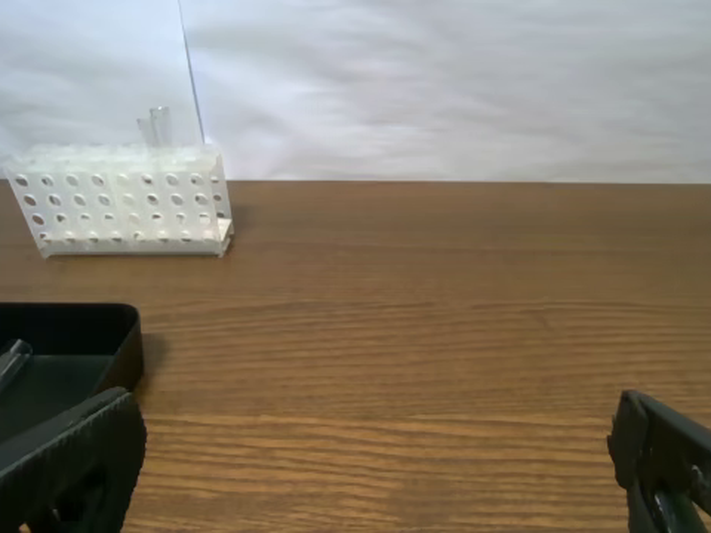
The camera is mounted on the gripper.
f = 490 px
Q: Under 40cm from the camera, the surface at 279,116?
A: no
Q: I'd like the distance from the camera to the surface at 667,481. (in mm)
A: 77mm
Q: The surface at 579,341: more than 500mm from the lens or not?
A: no
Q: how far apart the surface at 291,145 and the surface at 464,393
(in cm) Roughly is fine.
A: 40cm
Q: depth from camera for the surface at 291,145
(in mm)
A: 612mm
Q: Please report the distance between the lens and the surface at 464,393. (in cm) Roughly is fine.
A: 32cm
